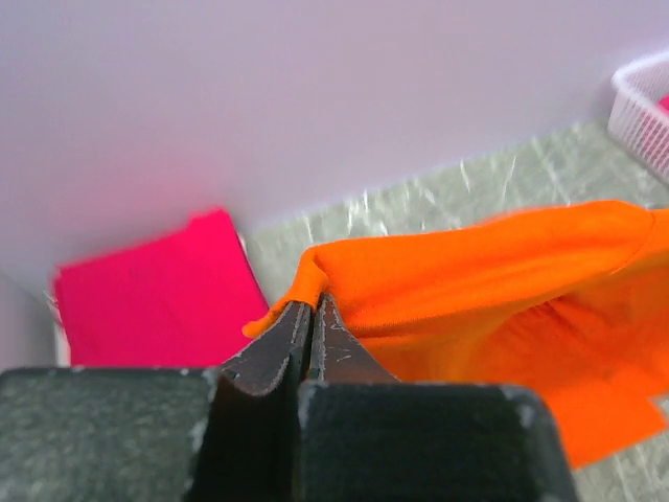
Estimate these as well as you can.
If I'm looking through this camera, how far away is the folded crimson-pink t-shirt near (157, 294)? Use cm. 49.6 cm
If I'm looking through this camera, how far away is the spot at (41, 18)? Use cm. 32.0 cm
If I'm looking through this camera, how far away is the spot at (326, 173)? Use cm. 59.5 cm
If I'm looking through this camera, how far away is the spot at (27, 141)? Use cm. 39.2 cm
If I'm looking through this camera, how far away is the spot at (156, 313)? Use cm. 48.2 cm
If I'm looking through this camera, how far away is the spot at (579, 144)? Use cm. 71.5 cm
